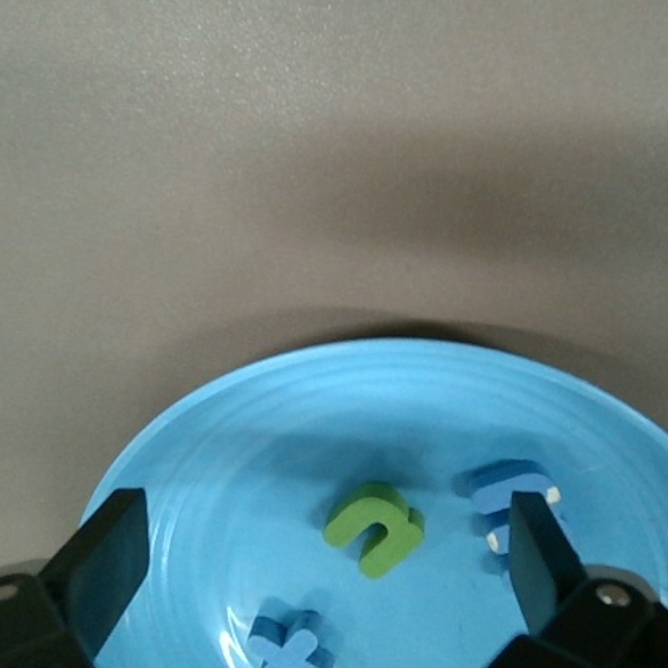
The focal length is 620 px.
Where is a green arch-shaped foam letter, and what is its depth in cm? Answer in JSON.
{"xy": [375, 526], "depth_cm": 18.8}
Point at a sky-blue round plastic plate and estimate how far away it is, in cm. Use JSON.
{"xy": [649, 453], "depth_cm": 15.9}
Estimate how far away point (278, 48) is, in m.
0.160
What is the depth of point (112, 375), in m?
0.189
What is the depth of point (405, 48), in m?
0.157
